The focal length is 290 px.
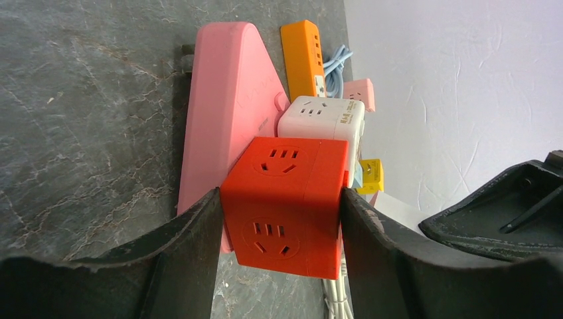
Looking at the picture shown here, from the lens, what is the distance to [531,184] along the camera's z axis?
16.1cm

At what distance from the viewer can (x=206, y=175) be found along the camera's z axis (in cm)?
15.2

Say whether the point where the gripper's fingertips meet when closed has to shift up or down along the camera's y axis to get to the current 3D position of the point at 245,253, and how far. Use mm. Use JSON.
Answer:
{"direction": "down", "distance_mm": 33}

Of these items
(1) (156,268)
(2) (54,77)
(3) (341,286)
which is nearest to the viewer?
(1) (156,268)

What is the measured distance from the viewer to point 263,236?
145 mm

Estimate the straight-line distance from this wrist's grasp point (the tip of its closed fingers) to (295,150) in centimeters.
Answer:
2.7

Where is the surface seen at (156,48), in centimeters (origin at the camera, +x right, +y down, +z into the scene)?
(-7.5, -6.4, 16.4)

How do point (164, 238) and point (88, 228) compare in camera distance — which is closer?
point (164, 238)

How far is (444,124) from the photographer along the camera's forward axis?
705mm

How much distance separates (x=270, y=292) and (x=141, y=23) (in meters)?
0.23

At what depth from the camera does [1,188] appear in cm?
9.9

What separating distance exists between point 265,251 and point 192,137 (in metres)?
0.07

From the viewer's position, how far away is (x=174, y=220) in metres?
0.10

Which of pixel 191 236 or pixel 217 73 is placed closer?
pixel 191 236

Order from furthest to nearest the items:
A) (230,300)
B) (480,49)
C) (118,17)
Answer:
(480,49)
(230,300)
(118,17)

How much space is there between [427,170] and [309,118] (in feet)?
2.11

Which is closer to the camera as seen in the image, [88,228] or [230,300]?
[88,228]

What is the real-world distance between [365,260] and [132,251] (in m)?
0.07

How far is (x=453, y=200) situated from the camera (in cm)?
73.5

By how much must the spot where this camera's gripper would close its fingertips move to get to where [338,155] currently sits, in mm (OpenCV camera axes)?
(30, -21, 4)

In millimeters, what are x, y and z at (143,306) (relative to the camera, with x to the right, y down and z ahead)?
(-31, 32, 62)

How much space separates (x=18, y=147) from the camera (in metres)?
0.10

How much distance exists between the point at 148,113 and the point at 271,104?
0.08 metres

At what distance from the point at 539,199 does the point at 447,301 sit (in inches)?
5.99

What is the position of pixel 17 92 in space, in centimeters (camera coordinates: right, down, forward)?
(-9.9, -2.5, 10.5)

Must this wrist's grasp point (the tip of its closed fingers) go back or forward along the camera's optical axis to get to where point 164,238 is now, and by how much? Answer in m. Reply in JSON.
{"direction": "back", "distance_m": 0.064}

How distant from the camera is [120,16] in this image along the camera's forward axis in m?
0.14
